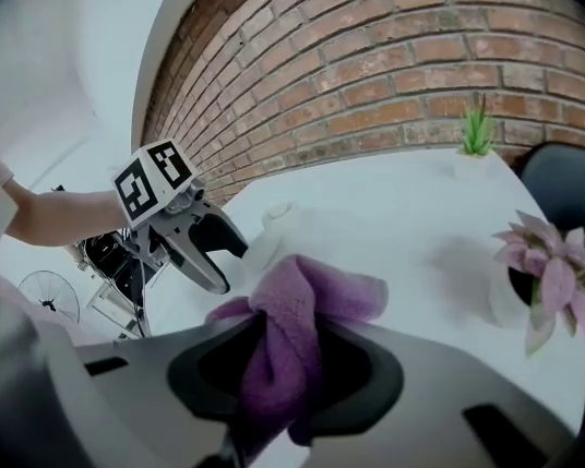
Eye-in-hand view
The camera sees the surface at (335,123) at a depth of 379 mm.
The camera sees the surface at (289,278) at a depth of 101 mm.
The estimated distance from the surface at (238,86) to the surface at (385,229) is 591 mm.
